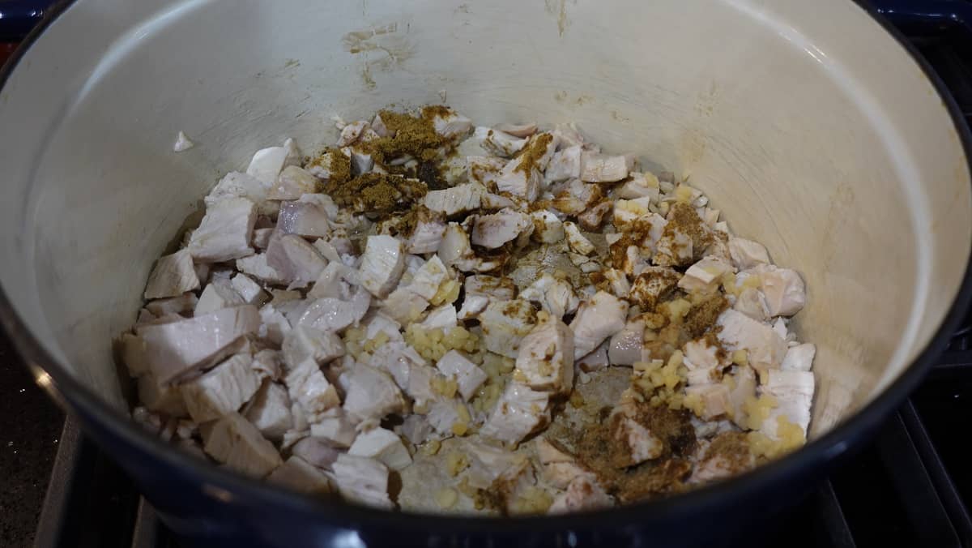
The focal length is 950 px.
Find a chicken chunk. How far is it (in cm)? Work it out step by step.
Location: (195, 340)
Edge pixels: (146, 358), (258, 318)
Span in pixels = √((258 − 146)² + (358 − 318)²) = 119 px
Actual span ≈ 3.9 cm
Depth = focal length × actual span ÷ span in pixels = 950 × 3.9 ÷ 119 = 31.1 cm
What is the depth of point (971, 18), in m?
0.331
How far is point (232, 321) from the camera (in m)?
0.313
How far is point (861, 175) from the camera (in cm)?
31.6
